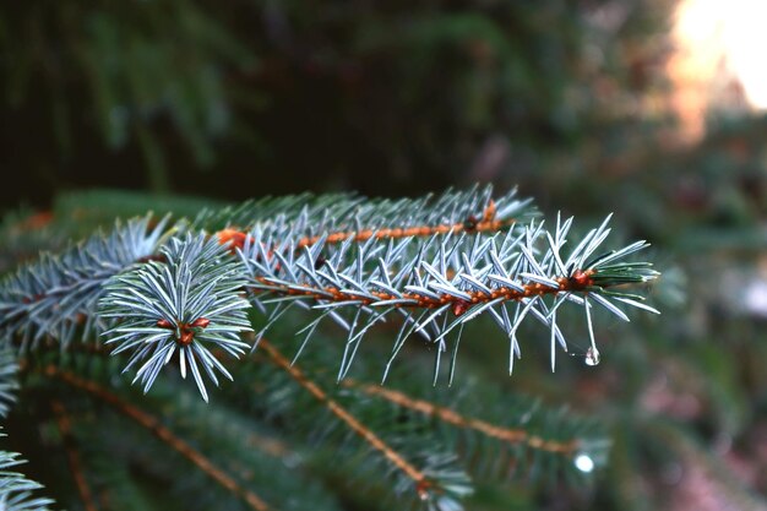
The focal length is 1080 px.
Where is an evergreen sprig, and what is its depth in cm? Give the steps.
Location: (444, 283)
Edge pixels: (249, 283), (653, 276)
Size in pixels = sqrt((653 - 249)^2 + (283 - 276)^2) = 404 px
Real size ≈ 11.0 cm
Depth = focal length * real size / size in pixels = 1080 * 11.0 / 404 = 29.4 cm
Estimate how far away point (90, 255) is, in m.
0.33
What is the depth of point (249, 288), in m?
0.31
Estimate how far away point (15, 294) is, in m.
0.34
